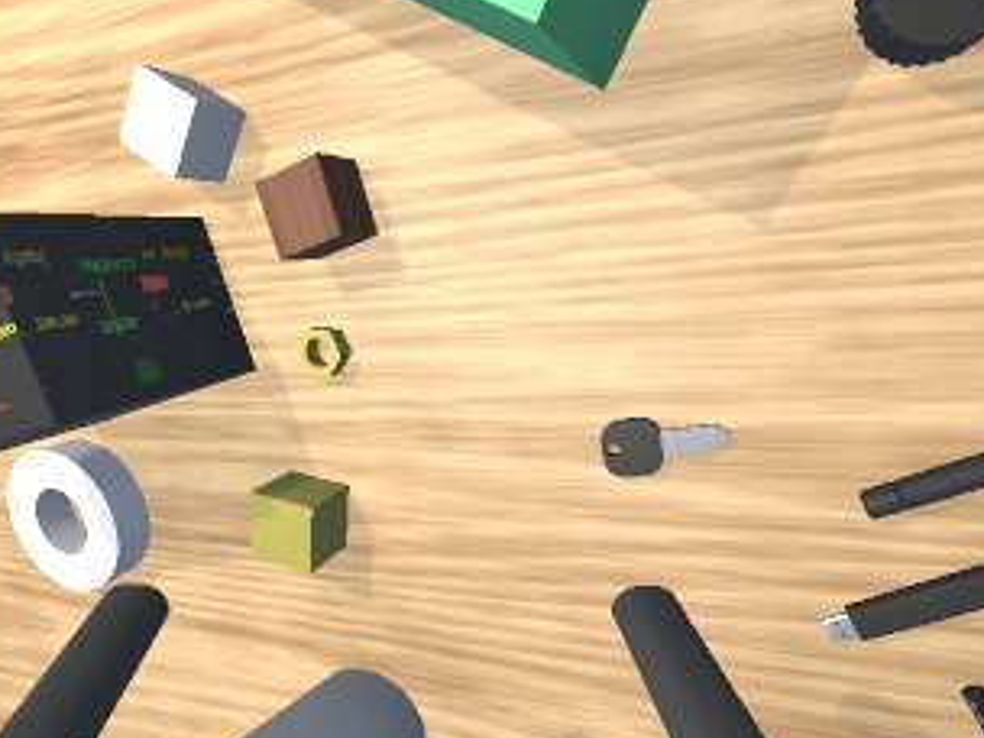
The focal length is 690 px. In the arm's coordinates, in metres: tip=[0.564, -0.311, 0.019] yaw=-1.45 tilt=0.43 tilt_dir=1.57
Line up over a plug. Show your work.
Plug: at (927, 603)
Spot straight below the gripper: (528, 463)
Gap right in the picture ≈ 0.116 m
Gap up in the picture ≈ -0.021 m
Picture right, in the arm's axes = (cos(yaw), sin(yaw)) = (cos(-1.45), sin(-1.45)) = (0.121, -0.993)
Picture up, in the arm's axes = (-sin(yaw), cos(yaw)) = (0.993, 0.121)
Move = gap right * picture right + gap up * picture up = 0.116 * (0.121, -0.993) + (-0.021) * (0.993, 0.121) = (-0.007, -0.118) m
Target = tip + move = (0.564, -0.311) + (-0.007, -0.118) = (0.557, -0.429) m
Length of the move = sqrt((-0.007)^2 + (-0.118)^2) = 0.118 m
Lined up already (within 0.02 m)? 0.118 >= 0.02, so no
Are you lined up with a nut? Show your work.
Nut: at (312, 354)
Spot straight below the gripper: (528, 463)
Gap right in the picture ≈ -0.082 m
Gap up in the picture ≈ 0.031 m
Picture right, in the arm's axes = (cos(yaw), sin(yaw)) = (cos(-1.45), sin(-1.45)) = (0.121, -0.993)
Picture up, in the arm's axes = (-sin(yaw), cos(yaw)) = (0.993, 0.121)
Move = gap right * picture right + gap up * picture up = -0.082 * (0.121, -0.993) + 0.031 * (0.993, 0.121) = (0.021, 0.085) m
Target = tip + move = (0.564, -0.311) + (0.021, 0.085) = (0.585, -0.226) m
Length of the move = sqrt(0.021^2 + 0.085^2) = 0.088 m
Lined up (within 0.02 m)? 0.088 >= 0.02, so no
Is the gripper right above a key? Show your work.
Key: at (655, 445)
Spot straight below the gripper: (528, 463)
Gap right in the picture ≈ 0.040 m
Gap up in the picture ≈ 0.013 m
Picture right, in the arm's axes = (cos(yaw), sin(yaw)) = (cos(-1.45), sin(-1.45)) = (0.121, -0.993)
Picture up, in the arm's axes = (-sin(yaw), cos(yaw)) = (0.993, 0.121)
Move = gap right * picture right + gap up * picture up = 0.040 * (0.121, -0.993) + 0.013 * (0.993, 0.121) = (0.018, -0.038) m
Target = tip + move = (0.564, -0.311) + (0.018, -0.038) = (0.582, -0.349) m
Length of the move = sqrt(0.018^2 + (-0.038)^2) = 0.042 m
Lined up (within 0.02 m)? 0.042 >= 0.02, so no
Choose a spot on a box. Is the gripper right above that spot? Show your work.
Box: at (27, 331)
Spot straight below the gripper: (528, 463)
Gap right in the picture ≈ -0.118 m
Gap up in the picture ≈ 0.048 m
Picture right, in the arm's axes = (cos(yaw), sin(yaw)) = (cos(-1.45), sin(-1.45)) = (0.121, -0.993)
Picture up, in the arm's axes = (-sin(yaw), cos(yaw)) = (0.993, 0.121)
Move = gap right * picture right + gap up * picture up = -0.118 * (0.121, -0.993) + 0.048 * (0.993, 0.121) = (0.033, 0.123) m
Target = tip + move = (0.564, -0.311) + (0.033, 0.123) = (0.597, -0.188) m
Length of the move = sqrt(0.033^2 + 0.123^2) = 0.127 m
Lined up (within 0.02 m)? 0.127 >= 0.02, so no
